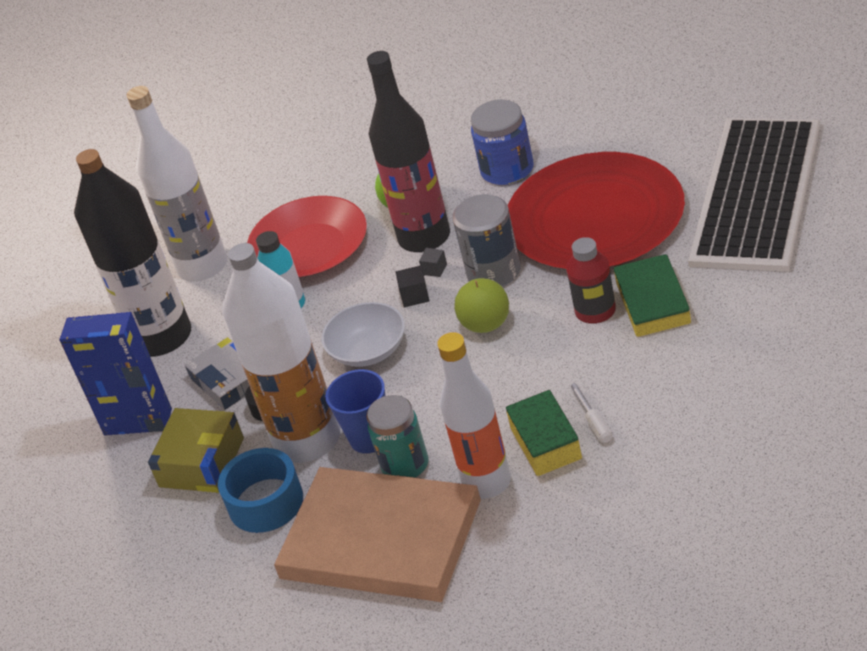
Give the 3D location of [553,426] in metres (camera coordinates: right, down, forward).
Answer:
(0.142, 0.120, 2.085)

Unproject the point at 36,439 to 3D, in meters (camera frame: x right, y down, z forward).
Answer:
(-0.519, 0.149, 2.301)

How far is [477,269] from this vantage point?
91.21 inches

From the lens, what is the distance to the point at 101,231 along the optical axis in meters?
2.225

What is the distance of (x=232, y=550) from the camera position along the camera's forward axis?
2.094 metres

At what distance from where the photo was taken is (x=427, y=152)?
2.337m

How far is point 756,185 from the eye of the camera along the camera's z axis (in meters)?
2.370

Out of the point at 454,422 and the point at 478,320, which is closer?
the point at 454,422

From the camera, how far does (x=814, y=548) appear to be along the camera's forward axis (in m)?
1.931

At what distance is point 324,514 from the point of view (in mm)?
2070

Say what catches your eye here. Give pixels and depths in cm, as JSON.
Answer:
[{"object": "block", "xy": [433, 262], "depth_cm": 236.4}]

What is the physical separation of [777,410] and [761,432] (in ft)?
0.129

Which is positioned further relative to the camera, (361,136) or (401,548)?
(361,136)

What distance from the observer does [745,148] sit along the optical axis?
2.425 meters

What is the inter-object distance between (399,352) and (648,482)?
409 mm

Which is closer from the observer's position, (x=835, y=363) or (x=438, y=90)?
(x=835, y=363)

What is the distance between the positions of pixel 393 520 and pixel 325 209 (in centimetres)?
62.0

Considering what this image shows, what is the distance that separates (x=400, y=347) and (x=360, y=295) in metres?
0.126
